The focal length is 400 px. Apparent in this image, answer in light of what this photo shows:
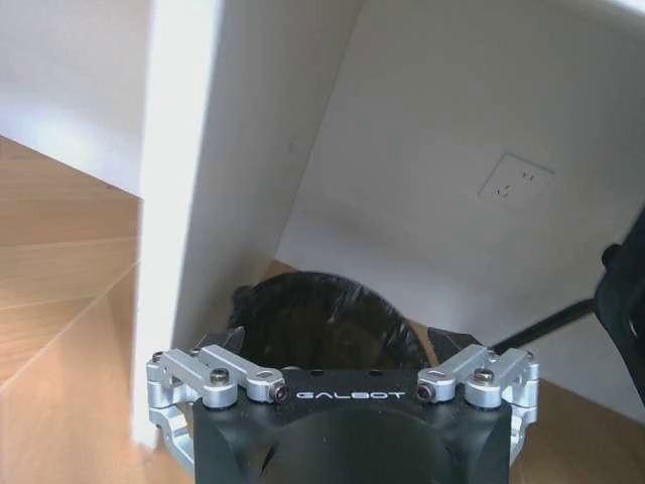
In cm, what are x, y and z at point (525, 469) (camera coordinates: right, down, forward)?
(36.5, 39.5, 68.8)

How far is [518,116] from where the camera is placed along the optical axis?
58.8 cm

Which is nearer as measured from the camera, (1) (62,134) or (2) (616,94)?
(2) (616,94)

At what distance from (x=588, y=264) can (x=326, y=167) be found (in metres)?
0.495

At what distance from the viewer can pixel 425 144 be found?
0.645 m

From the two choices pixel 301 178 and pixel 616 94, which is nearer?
pixel 616 94

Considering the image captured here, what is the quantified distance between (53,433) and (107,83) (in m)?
0.626

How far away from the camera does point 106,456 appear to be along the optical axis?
1.702 feet

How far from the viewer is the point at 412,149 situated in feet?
2.147

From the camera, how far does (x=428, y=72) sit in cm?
58.4

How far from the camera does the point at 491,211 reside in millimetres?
682

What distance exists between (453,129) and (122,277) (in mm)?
632

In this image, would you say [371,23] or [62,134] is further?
[62,134]

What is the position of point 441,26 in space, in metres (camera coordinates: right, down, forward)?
(0.174, -0.306, 0.548)

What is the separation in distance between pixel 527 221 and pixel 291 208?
1.397 ft

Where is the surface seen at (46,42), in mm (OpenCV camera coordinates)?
(-525, -393, 759)

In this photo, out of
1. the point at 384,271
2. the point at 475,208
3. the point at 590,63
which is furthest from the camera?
the point at 384,271

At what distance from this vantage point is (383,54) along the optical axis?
1.923 ft

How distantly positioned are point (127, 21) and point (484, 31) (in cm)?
59.8

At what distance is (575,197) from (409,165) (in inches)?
10.61

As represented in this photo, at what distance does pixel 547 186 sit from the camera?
633 mm

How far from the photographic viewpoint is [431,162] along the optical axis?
2.165 ft

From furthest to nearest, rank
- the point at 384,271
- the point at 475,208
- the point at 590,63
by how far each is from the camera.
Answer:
the point at 384,271 > the point at 475,208 > the point at 590,63
